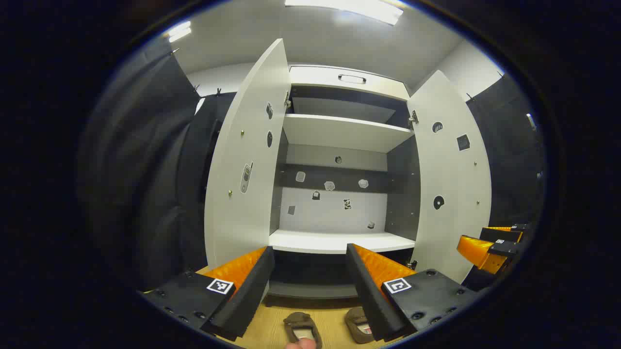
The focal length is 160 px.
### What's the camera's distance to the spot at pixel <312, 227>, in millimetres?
The camera is 800 millimetres from the spot at pixel <312, 227>.

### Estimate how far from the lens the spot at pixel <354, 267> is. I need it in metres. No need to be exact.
It's roughly 0.11 metres from the lens.

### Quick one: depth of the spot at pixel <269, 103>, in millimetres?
Its depth is about 359 millimetres.

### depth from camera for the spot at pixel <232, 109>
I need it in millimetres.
It's about 209 millimetres away.

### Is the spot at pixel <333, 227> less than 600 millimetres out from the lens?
No.

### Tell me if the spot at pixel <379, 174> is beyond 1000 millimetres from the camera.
No.

